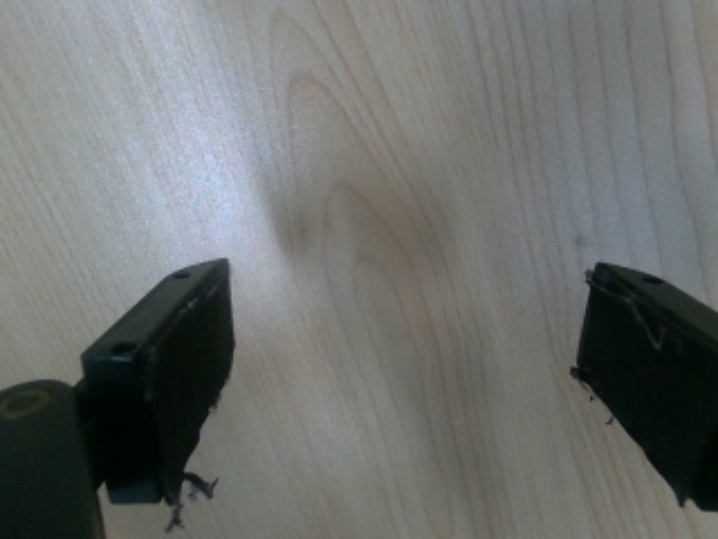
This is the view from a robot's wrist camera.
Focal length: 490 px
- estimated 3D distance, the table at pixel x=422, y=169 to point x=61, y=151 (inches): 3.9
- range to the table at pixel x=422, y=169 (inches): 5.3
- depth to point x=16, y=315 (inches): 5.7
